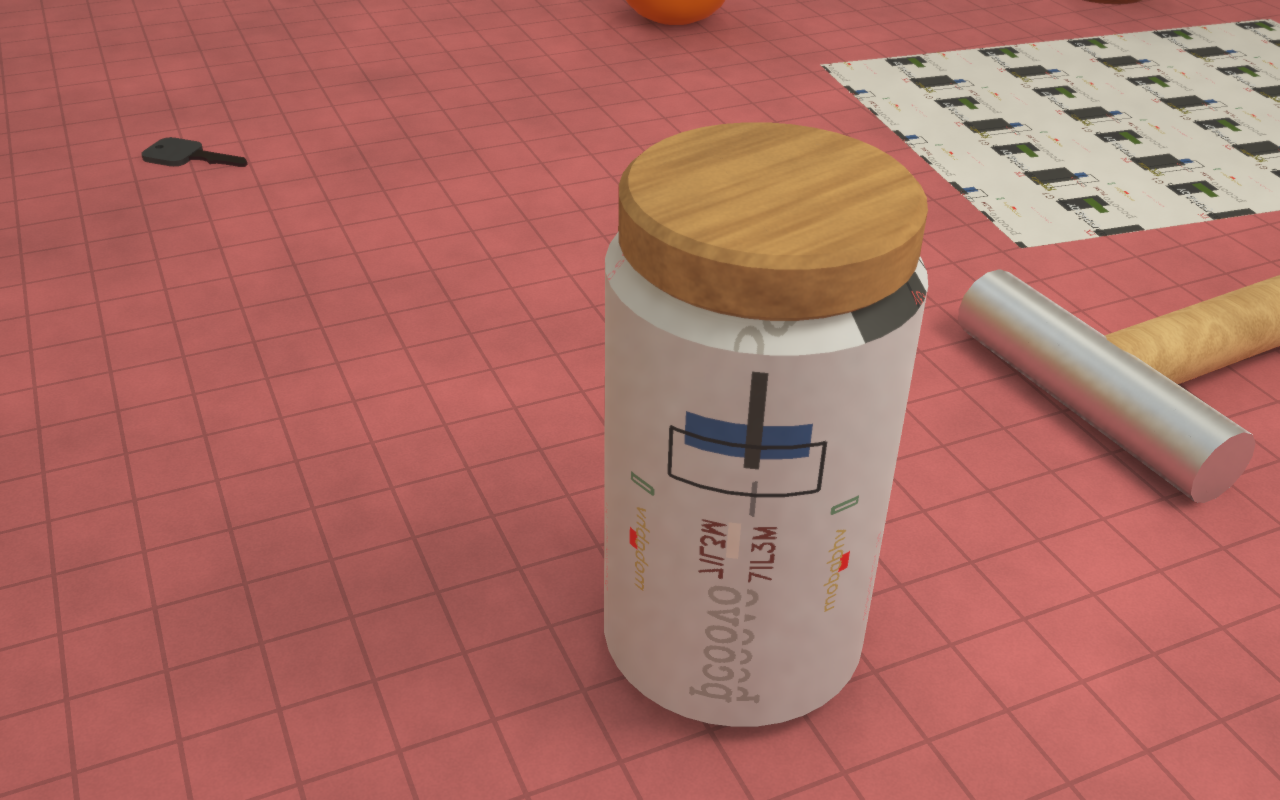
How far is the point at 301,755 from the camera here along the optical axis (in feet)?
1.031

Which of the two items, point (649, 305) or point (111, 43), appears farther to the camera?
point (111, 43)

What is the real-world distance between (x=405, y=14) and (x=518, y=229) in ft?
0.894

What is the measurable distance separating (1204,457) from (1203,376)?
83mm

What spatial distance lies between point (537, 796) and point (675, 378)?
0.116 metres

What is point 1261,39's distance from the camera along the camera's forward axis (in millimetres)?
734

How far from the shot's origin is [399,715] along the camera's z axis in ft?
1.066

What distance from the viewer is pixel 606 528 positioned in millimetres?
315

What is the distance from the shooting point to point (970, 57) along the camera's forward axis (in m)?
0.702

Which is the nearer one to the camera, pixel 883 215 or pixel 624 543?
pixel 883 215

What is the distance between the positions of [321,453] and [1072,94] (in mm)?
454

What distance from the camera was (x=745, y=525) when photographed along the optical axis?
0.907 ft

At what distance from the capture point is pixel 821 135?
28.5 centimetres

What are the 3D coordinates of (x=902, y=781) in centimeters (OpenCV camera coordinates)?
(6.5, 9.5, 31.2)

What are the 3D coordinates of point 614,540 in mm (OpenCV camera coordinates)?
(-6, 35, 308)

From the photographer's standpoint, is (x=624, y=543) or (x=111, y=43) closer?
(x=624, y=543)

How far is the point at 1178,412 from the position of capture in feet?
1.296
